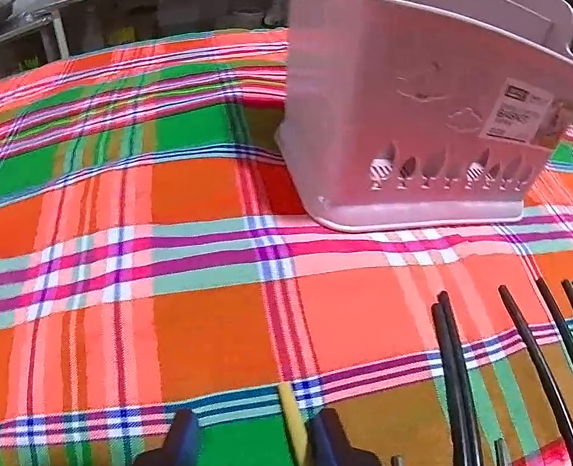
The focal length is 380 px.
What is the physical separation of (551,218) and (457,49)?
156mm

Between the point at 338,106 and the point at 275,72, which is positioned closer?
the point at 338,106

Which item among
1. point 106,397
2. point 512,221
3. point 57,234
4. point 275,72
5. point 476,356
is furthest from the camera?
point 275,72

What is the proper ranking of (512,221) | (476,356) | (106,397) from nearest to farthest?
(106,397) → (476,356) → (512,221)

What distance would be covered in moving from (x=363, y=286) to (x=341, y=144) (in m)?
0.06

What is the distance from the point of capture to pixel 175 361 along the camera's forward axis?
12.4 cm

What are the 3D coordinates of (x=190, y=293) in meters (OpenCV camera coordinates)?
(-0.037, 0.023, 0.144)

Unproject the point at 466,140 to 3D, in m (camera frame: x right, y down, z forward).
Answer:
(0.082, -0.046, 0.159)

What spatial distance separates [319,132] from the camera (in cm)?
16.8

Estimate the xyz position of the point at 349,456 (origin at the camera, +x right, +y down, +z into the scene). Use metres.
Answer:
(0.017, 0.054, 0.081)

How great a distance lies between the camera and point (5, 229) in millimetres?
163

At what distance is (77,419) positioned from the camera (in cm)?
10.4

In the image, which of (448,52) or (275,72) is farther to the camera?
(275,72)

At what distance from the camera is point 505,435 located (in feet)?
0.38

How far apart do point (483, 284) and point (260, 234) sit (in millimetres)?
108

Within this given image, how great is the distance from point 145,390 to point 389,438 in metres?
0.09

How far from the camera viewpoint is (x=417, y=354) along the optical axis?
0.445 feet

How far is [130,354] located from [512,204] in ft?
0.72

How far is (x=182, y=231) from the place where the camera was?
0.546 feet

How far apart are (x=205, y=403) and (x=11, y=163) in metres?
0.21

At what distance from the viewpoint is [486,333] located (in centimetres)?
14.5

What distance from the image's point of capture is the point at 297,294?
0.489 feet

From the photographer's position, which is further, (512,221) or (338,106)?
(512,221)
